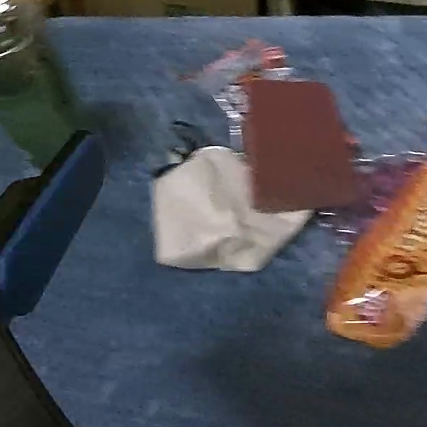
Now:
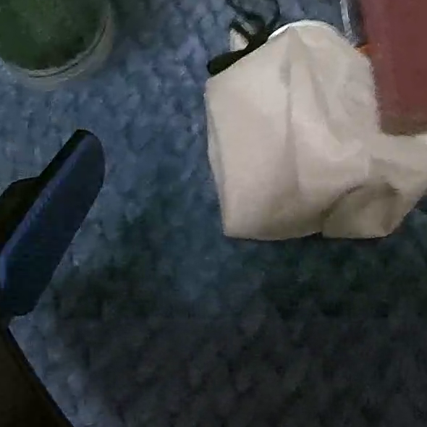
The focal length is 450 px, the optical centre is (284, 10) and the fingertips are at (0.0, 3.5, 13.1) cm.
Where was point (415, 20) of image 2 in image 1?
[273, 145]
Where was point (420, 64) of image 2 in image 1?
[276, 171]
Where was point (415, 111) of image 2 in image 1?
[272, 199]
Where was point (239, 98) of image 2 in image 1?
[171, 191]
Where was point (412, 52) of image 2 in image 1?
[271, 164]
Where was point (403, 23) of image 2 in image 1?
[265, 147]
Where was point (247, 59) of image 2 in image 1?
[178, 169]
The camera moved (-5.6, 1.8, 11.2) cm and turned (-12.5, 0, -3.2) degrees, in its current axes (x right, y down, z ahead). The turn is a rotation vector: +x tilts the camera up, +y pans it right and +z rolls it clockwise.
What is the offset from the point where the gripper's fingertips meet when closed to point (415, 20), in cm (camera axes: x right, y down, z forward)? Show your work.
Same point in image 1: (273, 145)
Lens distortion: small
Corrected for the turn = (273, 145) rotated by (12.5, 0, 3.2) degrees = (269, 42)
Parallax in x = 269 - 415 = -146 px
Pixels from centre = 269 - 284 = -15 px
Depth = (focal length * move right - pixels from centre * move ahead) / parallax = (450 * (-5.6) - (-15) * 11.2) / (-146) = (-2520 - (-168)) / (-146) = -2352 / (-146) = 16.1 cm
Right of the camera = (x - centre x) * depth / focal length = (415 - 284) * 16.1 / 450 = 4.7 cm
Down from the camera = (y - centre y) * depth / focal length = (20 - 10) * 16.1 / 450 = 0.4 cm
From the fingertips = (right, down, depth) - fingertips = (4.7, 0.4, 16.1) - (0.0, 3.5, 13.1) = (4.7, -3.1, 3.0) cm
Is that point where the fingertips would close? no
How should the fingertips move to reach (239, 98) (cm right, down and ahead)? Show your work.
Same point in image 1: (171, 191)
Lens distortion: too large to triangulate
Depth: about 13.9 cm
Right of the camera = (x - centre x) * depth / focal length = (239 - 284) * 13.9 / 450 = -1.4 cm
Down from the camera = (y - centre y) * depth / focal length = (98 - 10) * 13.9 / 450 = 2.7 cm
From the fingertips = (right, down, depth) - fingertips = (-1.4, 2.7, 13.9) - (0.0, 3.5, 13.1) = (-1.4, -0.8, 0.8) cm
Is that point where the fingertips would close? maybe
